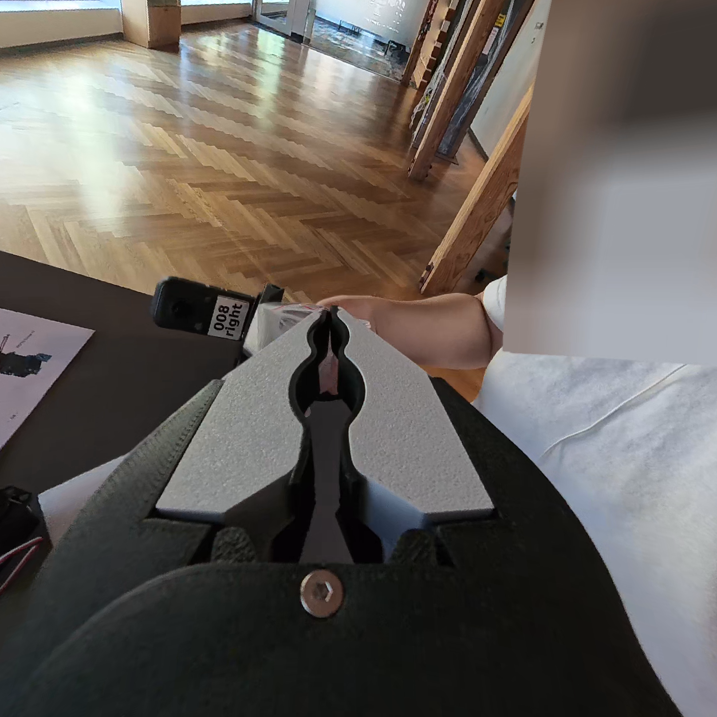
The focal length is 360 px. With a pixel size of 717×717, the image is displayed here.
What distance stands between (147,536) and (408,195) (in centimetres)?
413.3

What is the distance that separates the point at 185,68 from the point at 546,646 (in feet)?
19.792

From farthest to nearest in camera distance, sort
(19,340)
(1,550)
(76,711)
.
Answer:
(19,340), (1,550), (76,711)

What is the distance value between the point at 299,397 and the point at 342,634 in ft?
0.184

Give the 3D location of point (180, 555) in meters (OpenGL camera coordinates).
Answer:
(-0.030, -0.032, -0.058)

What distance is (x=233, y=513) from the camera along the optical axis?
0.211 ft

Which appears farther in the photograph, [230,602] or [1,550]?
[1,550]

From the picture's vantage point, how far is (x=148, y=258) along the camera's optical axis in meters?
1.885

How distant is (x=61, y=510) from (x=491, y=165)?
7.650 feet

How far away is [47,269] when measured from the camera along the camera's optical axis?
1.193 ft

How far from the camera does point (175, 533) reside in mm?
60

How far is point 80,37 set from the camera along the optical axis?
3783mm

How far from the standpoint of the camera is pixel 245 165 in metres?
3.010

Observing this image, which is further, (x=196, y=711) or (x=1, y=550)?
(x=1, y=550)

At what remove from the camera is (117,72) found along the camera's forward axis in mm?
3488

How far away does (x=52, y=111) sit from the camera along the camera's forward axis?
8.440 feet

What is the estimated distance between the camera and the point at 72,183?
2.081 m

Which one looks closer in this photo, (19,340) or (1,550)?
(1,550)

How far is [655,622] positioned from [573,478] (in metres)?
0.080

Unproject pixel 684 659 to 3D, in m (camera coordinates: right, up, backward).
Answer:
(0.167, -0.155, -0.207)

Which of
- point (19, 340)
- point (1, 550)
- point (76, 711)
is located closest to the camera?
point (76, 711)

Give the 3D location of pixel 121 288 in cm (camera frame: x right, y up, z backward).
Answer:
(-27.3, 8.2, -38.2)

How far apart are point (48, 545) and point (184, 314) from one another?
7.33 inches
